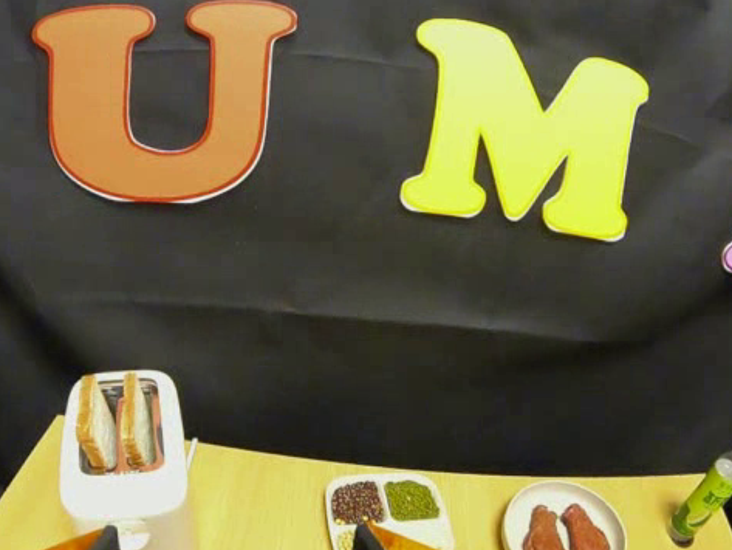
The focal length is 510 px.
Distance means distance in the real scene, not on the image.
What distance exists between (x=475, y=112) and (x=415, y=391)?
444 mm

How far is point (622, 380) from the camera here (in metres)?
0.761

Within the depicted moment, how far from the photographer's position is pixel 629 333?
71.9 centimetres

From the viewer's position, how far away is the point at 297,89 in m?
0.538

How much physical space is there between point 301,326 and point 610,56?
606 millimetres

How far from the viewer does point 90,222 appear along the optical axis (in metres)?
0.545

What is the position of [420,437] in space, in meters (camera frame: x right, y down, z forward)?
(0.096, 0.290, 0.754)

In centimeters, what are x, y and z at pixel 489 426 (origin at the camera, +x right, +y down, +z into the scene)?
(21.3, 27.1, 76.3)

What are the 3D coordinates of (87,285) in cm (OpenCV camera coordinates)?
(-36.0, 0.8, 57.2)

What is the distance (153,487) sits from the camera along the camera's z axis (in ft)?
1.116

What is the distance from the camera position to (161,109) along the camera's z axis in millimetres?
516

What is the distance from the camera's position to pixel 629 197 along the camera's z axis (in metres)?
0.640

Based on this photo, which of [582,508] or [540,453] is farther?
[540,453]

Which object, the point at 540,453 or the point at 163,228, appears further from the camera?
the point at 540,453

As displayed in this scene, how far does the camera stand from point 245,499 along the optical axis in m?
0.516

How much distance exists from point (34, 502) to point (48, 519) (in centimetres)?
3.5

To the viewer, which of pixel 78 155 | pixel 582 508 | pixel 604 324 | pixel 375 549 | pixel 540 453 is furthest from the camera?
pixel 540 453

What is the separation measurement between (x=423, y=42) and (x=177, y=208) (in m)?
0.379

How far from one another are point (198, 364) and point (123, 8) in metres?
0.545

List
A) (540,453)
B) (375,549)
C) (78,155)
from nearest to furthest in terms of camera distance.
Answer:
(375,549) < (78,155) < (540,453)

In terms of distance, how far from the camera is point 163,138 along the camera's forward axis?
53.0 centimetres

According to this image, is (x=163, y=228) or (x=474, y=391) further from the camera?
(x=474, y=391)

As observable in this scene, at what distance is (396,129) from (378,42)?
12.3 centimetres
